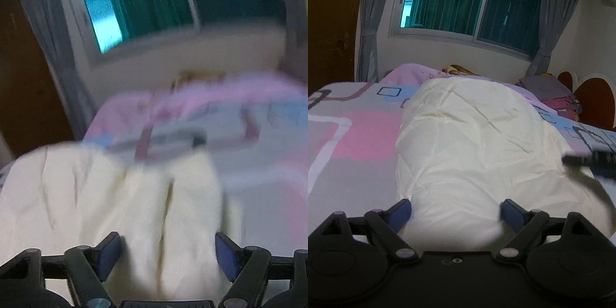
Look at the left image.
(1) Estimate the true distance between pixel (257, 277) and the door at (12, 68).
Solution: 2217 millimetres
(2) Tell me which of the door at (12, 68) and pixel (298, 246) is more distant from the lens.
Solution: The door at (12, 68)
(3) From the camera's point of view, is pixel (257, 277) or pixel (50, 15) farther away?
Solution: Pixel (50, 15)
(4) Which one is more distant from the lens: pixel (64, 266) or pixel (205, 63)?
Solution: Pixel (205, 63)
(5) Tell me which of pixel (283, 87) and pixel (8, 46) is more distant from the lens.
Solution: Pixel (8, 46)
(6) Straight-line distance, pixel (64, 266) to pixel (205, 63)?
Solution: 1813 millimetres
